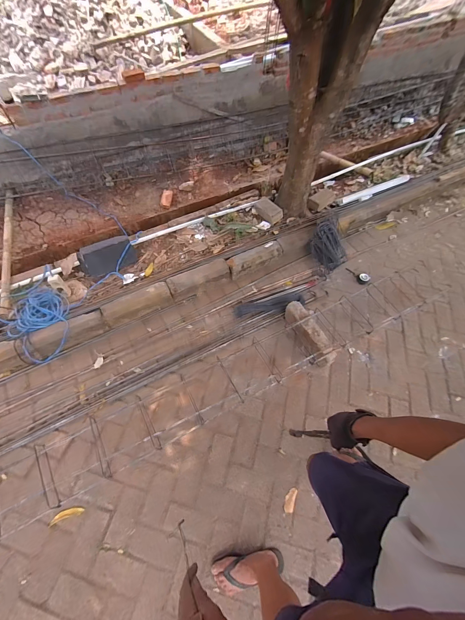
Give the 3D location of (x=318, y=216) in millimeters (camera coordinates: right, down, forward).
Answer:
(605, -661, 1821)

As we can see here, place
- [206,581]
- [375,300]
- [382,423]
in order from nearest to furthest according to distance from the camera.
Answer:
[382,423] < [206,581] < [375,300]

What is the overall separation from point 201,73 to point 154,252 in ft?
4.630

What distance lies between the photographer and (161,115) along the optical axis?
203.8 centimetres

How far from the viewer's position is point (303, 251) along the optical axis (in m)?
1.746

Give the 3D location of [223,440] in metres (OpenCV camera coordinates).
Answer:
(-0.044, 0.609, 1.202)

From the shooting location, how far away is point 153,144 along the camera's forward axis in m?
2.144

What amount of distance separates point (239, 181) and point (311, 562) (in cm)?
254.6

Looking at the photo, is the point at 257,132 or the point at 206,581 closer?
the point at 206,581

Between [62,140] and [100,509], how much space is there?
2310 mm

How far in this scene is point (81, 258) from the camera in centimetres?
153.9

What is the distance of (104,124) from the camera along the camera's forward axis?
1.934m

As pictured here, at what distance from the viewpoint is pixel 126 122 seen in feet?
6.488

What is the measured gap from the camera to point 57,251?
1.905 meters

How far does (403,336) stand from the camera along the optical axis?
155.7cm

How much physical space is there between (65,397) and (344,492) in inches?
51.07

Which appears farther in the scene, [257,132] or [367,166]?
[257,132]

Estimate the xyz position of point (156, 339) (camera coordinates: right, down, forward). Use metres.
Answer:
(-0.432, 0.167, 1.475)

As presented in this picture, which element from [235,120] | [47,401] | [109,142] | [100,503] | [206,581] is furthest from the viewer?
[235,120]

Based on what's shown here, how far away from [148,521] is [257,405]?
0.645 metres

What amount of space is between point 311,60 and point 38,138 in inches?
72.29

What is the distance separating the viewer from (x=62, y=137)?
186.2 cm

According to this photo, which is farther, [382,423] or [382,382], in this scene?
[382,382]
